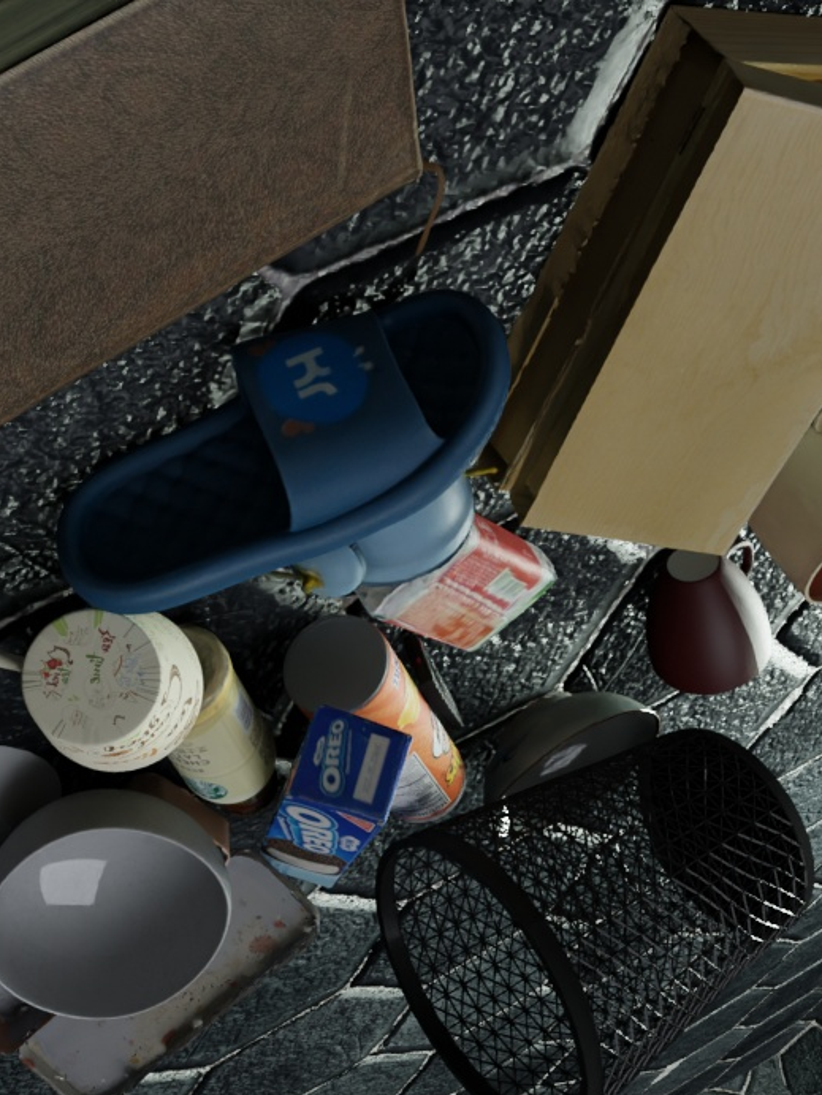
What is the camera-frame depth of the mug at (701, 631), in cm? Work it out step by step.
Edges: (707, 553), (707, 695)
Real size across the view ≈ 9.9 cm
Size in pixels = 695 − 553 = 142 px
Focal length ≈ 1450 px
Distance = focal length × real size ÷ size in pixels = 1450 × 9.9 ÷ 142 = 101.1 cm
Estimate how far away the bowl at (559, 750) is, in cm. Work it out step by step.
Edges: (484, 787), (659, 718)
Real size across the view ≈ 14.1 cm
Size in pixels = √((659 − 484)² + (787 − 718)²) = 188 px
Distance = focal length × real size ÷ size in pixels = 1450 × 14.1 ÷ 188 = 108.8 cm
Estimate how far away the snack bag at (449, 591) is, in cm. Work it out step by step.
Edges: (406, 631), (534, 544)
Real size across the view ≈ 8.9 cm
Size in pixels = √((534 − 406)² + (631 − 544)²) = 155 px
Distance = focal length × real size ÷ size in pixels = 1450 × 8.9 ÷ 155 = 83.3 cm
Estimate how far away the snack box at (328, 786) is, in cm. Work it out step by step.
Edges: (366, 718), (303, 881)
Real size across the view ≈ 10.4 cm
Size in pixels = √((366 − 303)² + (881 − 718)²) = 175 px
Distance = focal length × real size ÷ size in pixels = 1450 × 10.4 ÷ 175 = 86.2 cm
